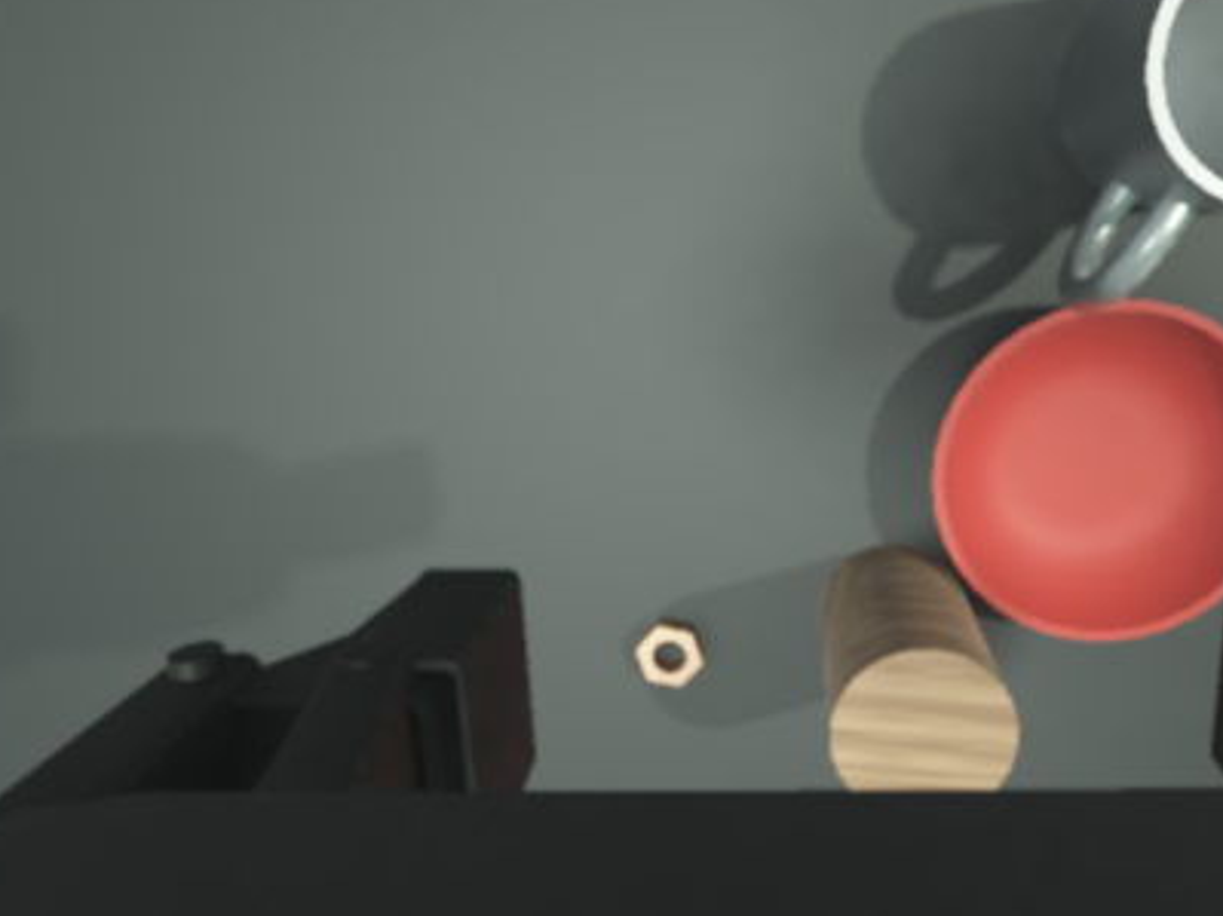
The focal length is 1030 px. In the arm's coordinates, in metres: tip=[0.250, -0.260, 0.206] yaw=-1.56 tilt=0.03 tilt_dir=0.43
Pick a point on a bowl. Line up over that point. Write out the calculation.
Bowl: pixel (1111, 470)
Going straight down, the gripper lands at: (814, 356)
Gap right in the image ≈ 0.095 m
Gap up in the image ≈ -0.039 m
Image right, in the arm's axes = (cos(yaw), sin(yaw)) = (cos(-1.56), sin(-1.56)) = (0.011, -1.000)
Image up, in the arm's axes = (-sin(yaw), cos(yaw)) = (1.000, 0.011)
Move = gap right * image right + gap up * image up = 0.095 * (0.011, -1.000) + (-0.039) * (1.000, 0.011) = (-0.038, -0.095) m
Goal = tip + move = (0.250, -0.260) + (-0.038, -0.095) = (0.212, -0.355) m
Distance to move = sqrt((-0.038)^2 + (-0.095)^2) = 0.102 m
Lined up to begin with (within 0.02 m)? 0.102 >= 0.02, so no
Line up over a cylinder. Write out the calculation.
Cylinder: pixel (911, 678)
Going straight down, the gripper lands at: (814, 356)
Gap right in the image ≈ 0.022 m
Gap up in the image ≈ -0.071 m
Image right, in the arm's axes = (cos(yaw), sin(yaw)) = (cos(-1.56), sin(-1.56)) = (0.011, -1.000)
Image up, in the arm's axes = (-sin(yaw), cos(yaw)) = (1.000, 0.011)
Move = gap right * image right + gap up * image up = 0.022 * (0.011, -1.000) + (-0.071) * (1.000, 0.011) = (-0.071, -0.023) m
Goal = tip + move = (0.250, -0.260) + (-0.071, -0.023) = (0.179, -0.283) m
Distance to move = sqrt((-0.071)^2 + (-0.023)^2) = 0.075 m
Lined up to begin with (within 0.02 m)? 0.075 >= 0.02, so no
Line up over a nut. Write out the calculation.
Nut: pixel (663, 666)
Going straight down, the gripper lands at: (814, 356)
Gap right in the image ≈ -0.052 m
Gap up in the image ≈ -0.104 m
Image right, in the arm's axes = (cos(yaw), sin(yaw)) = (cos(-1.56), sin(-1.56)) = (0.011, -1.000)
Image up, in the arm's axes = (-sin(yaw), cos(yaw)) = (1.000, 0.011)
Move = gap right * image right + gap up * image up = -0.052 * (0.011, -1.000) + (-0.104) * (1.000, 0.011) = (-0.105, 0.051) m
Goal = tip + move = (0.250, -0.260) + (-0.105, 0.051) = (0.145, -0.209) m
Distance to move = sqrt((-0.105)^2 + 0.051^2) = 0.117 m
Lined up to begin with (within 0.02 m)? 0.117 >= 0.02, so no
